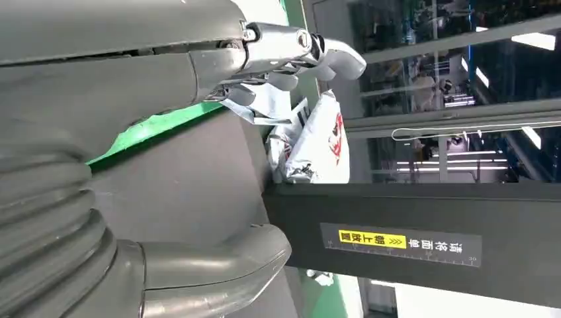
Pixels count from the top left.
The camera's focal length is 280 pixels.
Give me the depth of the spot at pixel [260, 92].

approx. 10.4 inches

